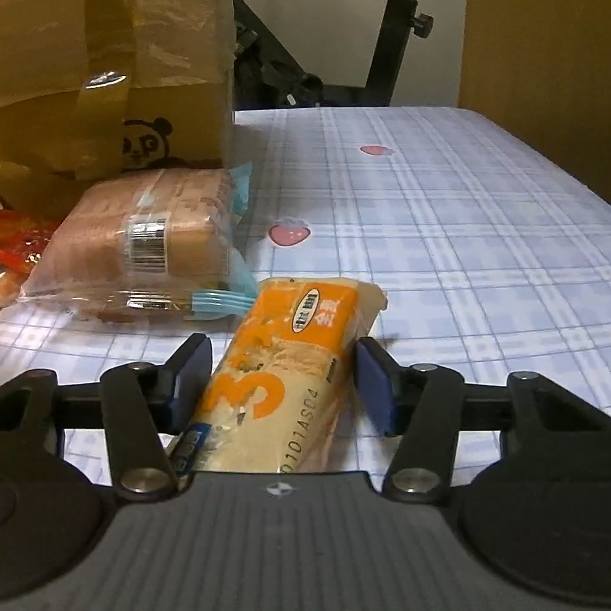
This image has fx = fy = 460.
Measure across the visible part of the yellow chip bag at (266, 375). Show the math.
Real size ~ 3.6 cm
Edge pixels: (223, 359), (342, 404)
Apparent size = sqrt((342 - 223)**2 + (404 - 359)**2) = 127 px
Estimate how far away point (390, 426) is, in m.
0.097
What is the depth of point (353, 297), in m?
0.141
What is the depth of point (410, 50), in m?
1.125
